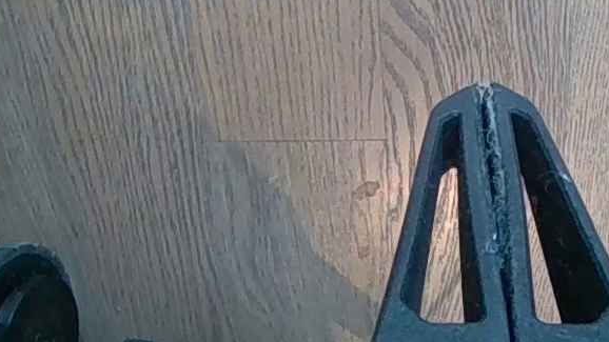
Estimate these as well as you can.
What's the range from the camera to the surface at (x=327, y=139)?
Roughly 47.8 centimetres

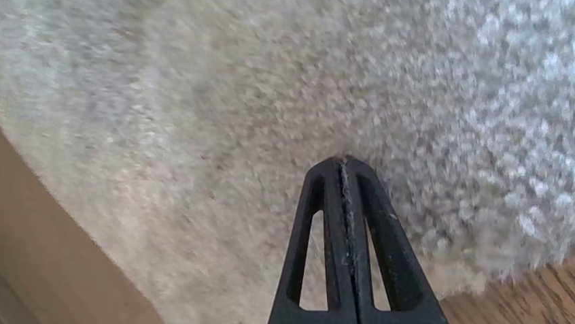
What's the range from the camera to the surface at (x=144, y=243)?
Roughly 24.8 centimetres

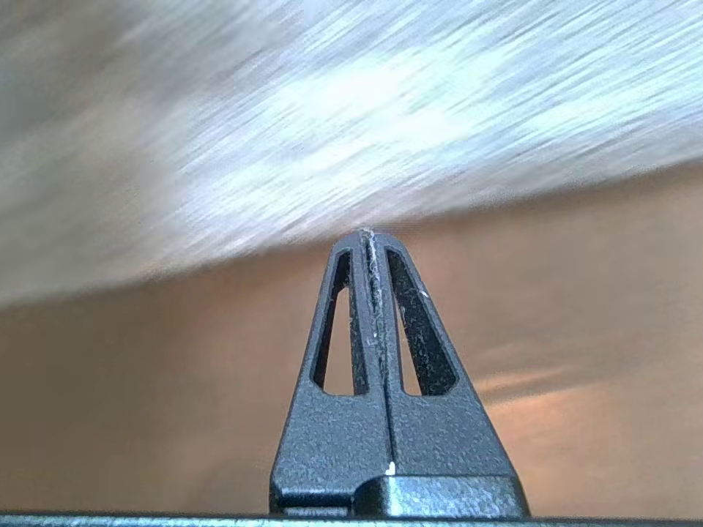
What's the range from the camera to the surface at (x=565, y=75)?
Roughly 26.8 centimetres

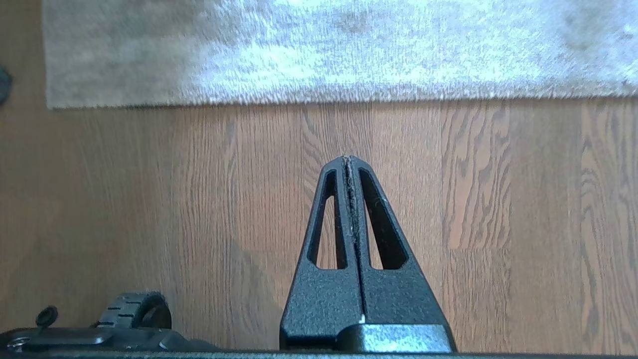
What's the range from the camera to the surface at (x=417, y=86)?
Roughly 56.5 centimetres

